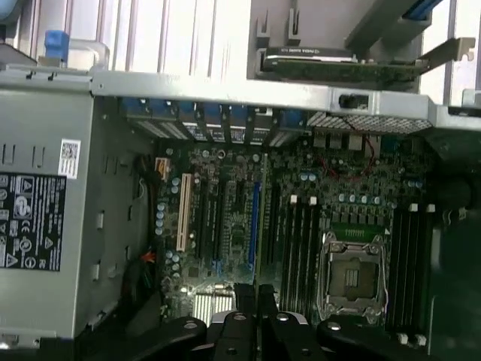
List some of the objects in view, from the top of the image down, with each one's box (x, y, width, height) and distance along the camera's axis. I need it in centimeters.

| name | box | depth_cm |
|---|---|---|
| gray metal power supply | [0, 71, 151, 276] | 19.6 |
| green computer motherboard | [156, 132, 278, 192] | 34.0 |

